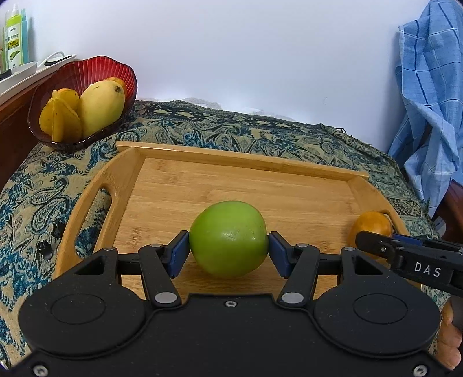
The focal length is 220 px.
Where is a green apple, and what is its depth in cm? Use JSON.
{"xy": [229, 242], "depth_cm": 12.9}
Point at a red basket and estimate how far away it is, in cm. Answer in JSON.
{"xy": [77, 75], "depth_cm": 32.3}
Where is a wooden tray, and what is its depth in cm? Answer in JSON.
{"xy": [158, 186], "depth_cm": 23.8}
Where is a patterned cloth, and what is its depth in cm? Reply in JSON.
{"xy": [52, 177], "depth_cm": 23.2}
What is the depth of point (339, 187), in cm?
29.3
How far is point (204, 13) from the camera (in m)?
0.381
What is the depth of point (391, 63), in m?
0.427
